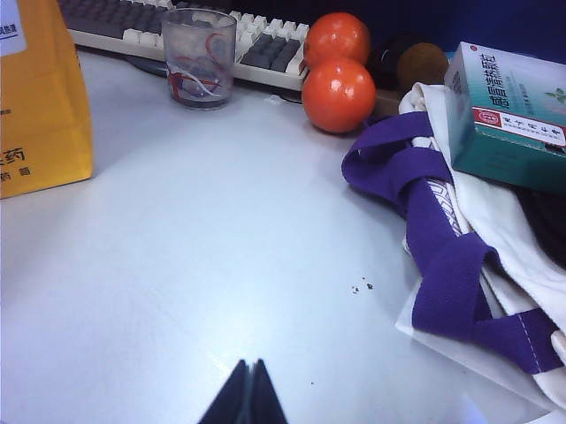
Query: Pick the nearer of the spot at <219, 199> and the spot at <131, 382>.
1: the spot at <219, 199>
2: the spot at <131, 382>
Result: 2
Query: Pick the nearer of the spot at <218, 128> and the spot at <481, 390>.
1: the spot at <481, 390>
2: the spot at <218, 128>
Result: 1
Query: Pick the nearer of the spot at <320, 360> and the spot at <113, 17>.
1: the spot at <320, 360>
2: the spot at <113, 17>
Result: 1
Query: What distance is the spot at <158, 352> from the camera at?
1: 15.2 cm
2: 7.0 cm
3: 10.3 cm
4: 22.4 cm
Result: 4
Query: distance the spot at <219, 199> and the spot at <481, 390>
1: 22.8 cm
2: 40.5 cm
Result: 1
Query: In the actual world, the spot at <218, 128> is how far from the spot at <158, 352>?
1: 105.8 cm
2: 53.0 cm
3: 26.6 cm
4: 210.9 cm
Result: 3
